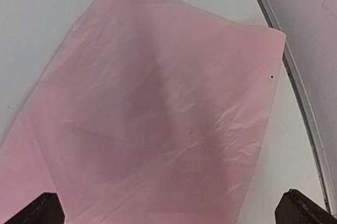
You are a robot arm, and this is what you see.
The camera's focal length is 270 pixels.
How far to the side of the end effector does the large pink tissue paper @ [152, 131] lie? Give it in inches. Left 0.8 in
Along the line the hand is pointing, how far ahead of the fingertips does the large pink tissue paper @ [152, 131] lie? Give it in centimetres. 17.5 cm
